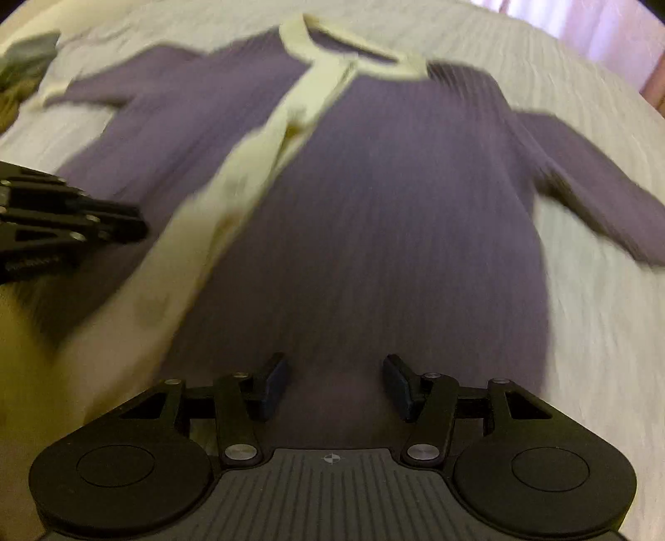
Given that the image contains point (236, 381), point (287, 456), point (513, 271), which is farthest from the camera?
point (513, 271)

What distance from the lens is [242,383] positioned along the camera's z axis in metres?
0.09

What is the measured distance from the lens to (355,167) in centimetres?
19.3

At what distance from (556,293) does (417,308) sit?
10.6 cm

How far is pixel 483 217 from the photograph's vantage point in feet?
0.60

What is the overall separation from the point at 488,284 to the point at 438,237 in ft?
0.13

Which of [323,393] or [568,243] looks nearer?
[323,393]

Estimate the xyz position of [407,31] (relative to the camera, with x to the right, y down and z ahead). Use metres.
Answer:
(0.114, -0.399, 0.349)

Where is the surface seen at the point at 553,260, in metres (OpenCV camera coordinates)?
(0.156, -0.020, 0.180)

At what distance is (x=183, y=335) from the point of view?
13.5cm

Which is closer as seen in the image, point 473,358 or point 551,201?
point 473,358

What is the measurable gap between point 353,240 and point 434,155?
0.320ft

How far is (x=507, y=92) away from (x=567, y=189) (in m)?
0.18

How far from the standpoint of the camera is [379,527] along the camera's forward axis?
0.126 feet

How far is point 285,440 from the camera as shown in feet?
0.38

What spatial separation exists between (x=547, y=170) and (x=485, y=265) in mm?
138

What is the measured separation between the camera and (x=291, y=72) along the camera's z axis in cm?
25.9

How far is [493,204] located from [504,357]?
10.8 centimetres

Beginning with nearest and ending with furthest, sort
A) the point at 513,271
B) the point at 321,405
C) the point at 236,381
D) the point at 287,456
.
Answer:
the point at 287,456, the point at 236,381, the point at 321,405, the point at 513,271

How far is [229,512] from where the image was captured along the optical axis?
40 mm

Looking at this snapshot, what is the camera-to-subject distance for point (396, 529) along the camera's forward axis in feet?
0.12

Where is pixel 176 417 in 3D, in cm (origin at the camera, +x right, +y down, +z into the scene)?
(-4.1, 3.3, 6.8)
